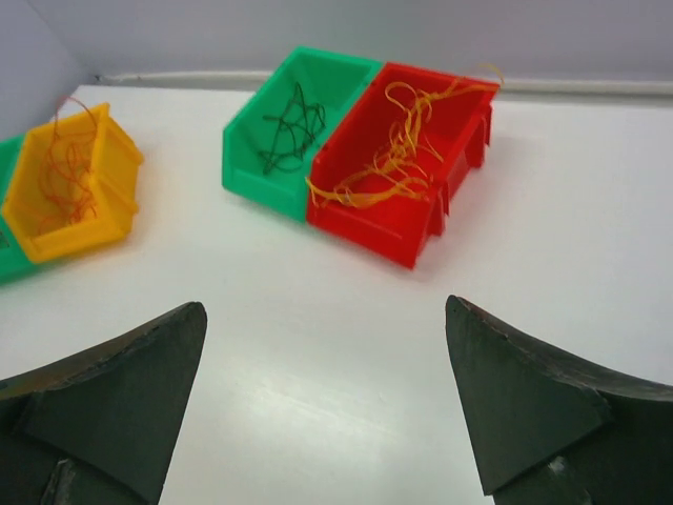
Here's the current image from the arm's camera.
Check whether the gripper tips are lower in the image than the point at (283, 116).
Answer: Yes.
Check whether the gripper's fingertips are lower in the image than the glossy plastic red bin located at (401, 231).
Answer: Yes.
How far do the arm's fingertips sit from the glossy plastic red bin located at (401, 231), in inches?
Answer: I estimate 9.6 in.
